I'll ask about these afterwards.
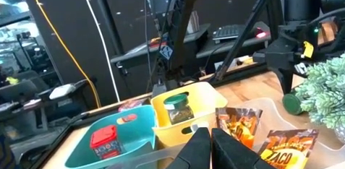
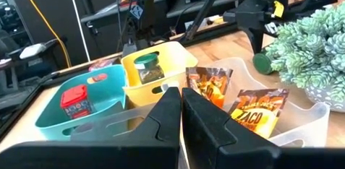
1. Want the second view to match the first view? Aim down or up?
Up
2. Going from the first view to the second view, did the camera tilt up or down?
Down
